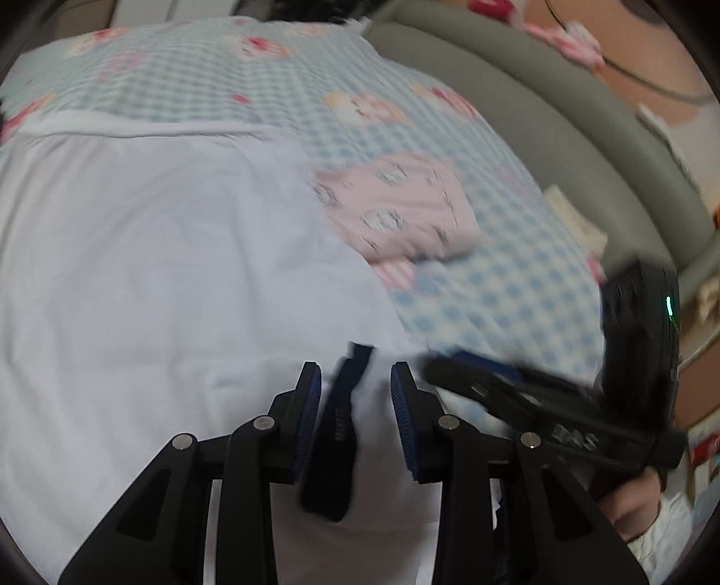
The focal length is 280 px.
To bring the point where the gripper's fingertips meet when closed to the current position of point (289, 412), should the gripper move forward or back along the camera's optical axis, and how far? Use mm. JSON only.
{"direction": "back", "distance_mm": 45}

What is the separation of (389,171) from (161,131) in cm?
28.6

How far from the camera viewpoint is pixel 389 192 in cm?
29.7

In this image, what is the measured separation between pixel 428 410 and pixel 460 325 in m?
0.157

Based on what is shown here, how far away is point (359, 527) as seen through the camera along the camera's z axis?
0.111 meters

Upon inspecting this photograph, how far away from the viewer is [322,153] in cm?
33.0

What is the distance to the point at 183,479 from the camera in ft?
0.165

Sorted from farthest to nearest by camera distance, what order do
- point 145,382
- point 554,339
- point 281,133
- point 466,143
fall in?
point 466,143
point 281,133
point 554,339
point 145,382

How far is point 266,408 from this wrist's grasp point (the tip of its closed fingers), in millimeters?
50

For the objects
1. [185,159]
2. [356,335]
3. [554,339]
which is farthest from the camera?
[554,339]

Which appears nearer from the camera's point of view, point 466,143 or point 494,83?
point 466,143

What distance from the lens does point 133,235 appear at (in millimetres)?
148

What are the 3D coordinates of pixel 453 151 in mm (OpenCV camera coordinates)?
(159, -234, 379)

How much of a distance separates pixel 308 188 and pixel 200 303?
0.166 metres

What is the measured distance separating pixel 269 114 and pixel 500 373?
1.398 ft

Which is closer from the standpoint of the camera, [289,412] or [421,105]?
[289,412]

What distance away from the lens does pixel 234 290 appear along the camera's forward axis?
16.7cm

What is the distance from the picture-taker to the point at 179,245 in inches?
6.42

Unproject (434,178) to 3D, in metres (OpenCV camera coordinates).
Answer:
(0.100, -0.148, 0.313)

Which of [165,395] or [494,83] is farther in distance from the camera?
[494,83]

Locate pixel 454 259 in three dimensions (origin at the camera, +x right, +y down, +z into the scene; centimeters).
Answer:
(11.9, -4.6, 31.2)

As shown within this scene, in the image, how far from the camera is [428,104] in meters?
0.487

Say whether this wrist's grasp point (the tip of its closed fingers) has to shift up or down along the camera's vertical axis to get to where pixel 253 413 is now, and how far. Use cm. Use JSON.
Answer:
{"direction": "down", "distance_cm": 2.4}

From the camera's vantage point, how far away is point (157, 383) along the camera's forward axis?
0.112 meters

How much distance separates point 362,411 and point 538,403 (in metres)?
0.091

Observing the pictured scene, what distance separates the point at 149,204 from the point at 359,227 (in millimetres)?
190

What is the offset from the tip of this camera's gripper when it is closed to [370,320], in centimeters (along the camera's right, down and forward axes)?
(1.1, -2.0, 5.1)
